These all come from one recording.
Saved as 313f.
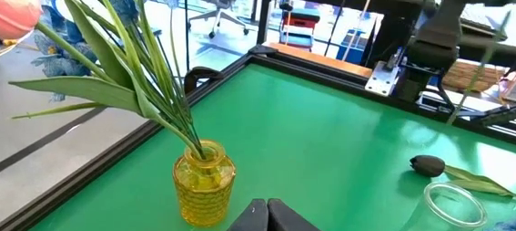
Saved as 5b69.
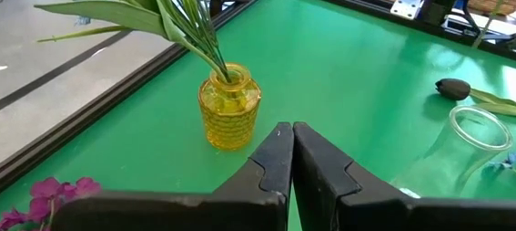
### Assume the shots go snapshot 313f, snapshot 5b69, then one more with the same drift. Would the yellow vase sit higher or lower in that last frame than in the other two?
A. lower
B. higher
B

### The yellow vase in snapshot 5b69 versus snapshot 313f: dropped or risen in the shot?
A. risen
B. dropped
A

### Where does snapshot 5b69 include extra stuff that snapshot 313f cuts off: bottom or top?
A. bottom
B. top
A

